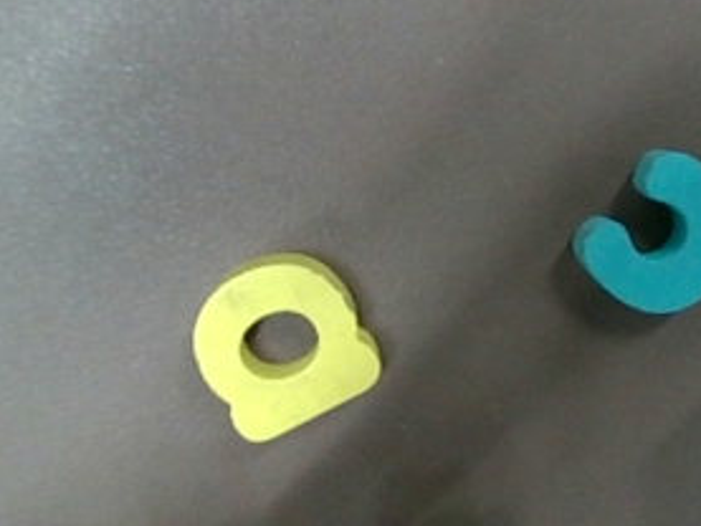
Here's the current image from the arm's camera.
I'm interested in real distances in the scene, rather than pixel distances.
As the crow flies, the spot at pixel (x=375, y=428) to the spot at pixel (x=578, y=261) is 1.7 in.
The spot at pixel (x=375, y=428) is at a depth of 6.3 in.
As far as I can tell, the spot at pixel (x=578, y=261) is 6.1 in from the camera.
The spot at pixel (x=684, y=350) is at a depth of 6.2 in.
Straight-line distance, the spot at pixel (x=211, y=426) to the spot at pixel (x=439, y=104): 2.5 in.
